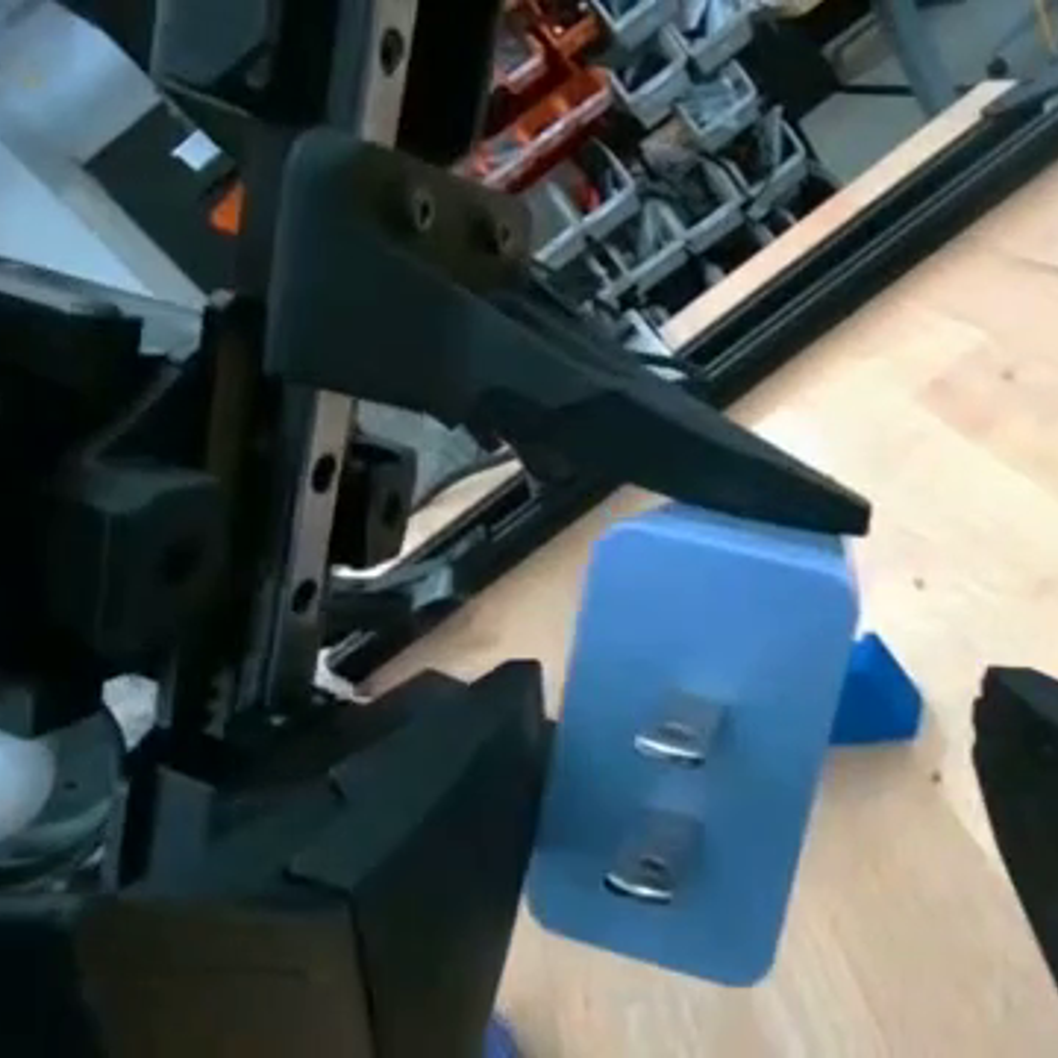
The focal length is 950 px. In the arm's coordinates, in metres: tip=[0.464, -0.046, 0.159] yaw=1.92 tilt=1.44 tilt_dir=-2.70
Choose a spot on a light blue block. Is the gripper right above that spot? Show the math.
Light blue block: pixel (721, 606)
Going straight down, the gripper lands at: (752, 693)
Error right in the picture: about 0.006 m (as if seen from straight overhead; perspective puts the point's pixel left of the landing spot)
Error up in the picture: about -0.005 m (as if seen from straight overhead; perspective puts the point's pixel above the landing spot)
Picture right, in the arm's axes = (cos(yaw), sin(yaw)) = (cos(1.92), sin(1.92)) = (-0.342, 0.940)
Picture up, in the arm's axes = (-sin(yaw), cos(yaw)) = (-0.940, -0.342)
Move = error right * picture right + error up * picture up = 0.006 * (-0.342, 0.940) + (-0.005) * (-0.940, -0.342) = (0.003, 0.007) m
New position = tip + move = (0.464, -0.046) + (0.003, 0.007) = (0.467, -0.039) m
Length of the move = sqrt(0.003^2 + 0.007^2) = 0.008 m
Lined up (within 0.02 m)? 0.008 < 0.02, so yes
